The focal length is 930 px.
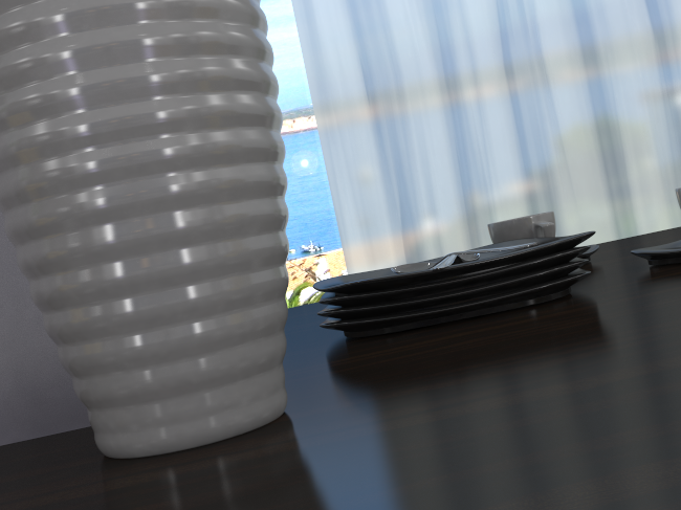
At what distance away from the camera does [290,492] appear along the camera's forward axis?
12.3 inches

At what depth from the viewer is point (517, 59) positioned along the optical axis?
3.55 metres

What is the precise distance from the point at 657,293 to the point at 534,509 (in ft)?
1.43

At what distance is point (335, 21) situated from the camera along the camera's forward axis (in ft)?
11.5

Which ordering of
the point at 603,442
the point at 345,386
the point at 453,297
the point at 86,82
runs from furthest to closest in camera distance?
1. the point at 453,297
2. the point at 345,386
3. the point at 86,82
4. the point at 603,442

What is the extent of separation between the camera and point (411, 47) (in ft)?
11.6

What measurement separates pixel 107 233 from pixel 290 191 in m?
3.33

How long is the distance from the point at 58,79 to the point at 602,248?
3.23 ft

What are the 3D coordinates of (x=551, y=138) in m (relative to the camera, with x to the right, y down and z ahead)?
(0.82, -0.45, 3.59)

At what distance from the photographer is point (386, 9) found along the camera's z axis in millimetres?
3563

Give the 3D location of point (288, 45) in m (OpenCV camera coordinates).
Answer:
(-0.21, -0.84, 3.72)

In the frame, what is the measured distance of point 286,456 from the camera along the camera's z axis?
37 centimetres

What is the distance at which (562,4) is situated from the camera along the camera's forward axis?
353 centimetres

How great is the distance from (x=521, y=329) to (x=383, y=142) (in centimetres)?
295

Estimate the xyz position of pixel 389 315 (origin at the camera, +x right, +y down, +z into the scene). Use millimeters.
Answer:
(38, 47, 715)

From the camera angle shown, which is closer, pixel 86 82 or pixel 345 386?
pixel 86 82

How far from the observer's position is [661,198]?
11.7 ft

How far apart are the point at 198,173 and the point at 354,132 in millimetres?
3145

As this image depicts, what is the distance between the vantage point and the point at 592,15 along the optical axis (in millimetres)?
3593

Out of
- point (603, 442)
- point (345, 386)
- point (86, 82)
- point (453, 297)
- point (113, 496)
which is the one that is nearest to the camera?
point (603, 442)

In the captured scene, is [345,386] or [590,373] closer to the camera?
[590,373]

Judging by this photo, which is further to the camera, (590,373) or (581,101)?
(581,101)

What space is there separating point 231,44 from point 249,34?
0.02m
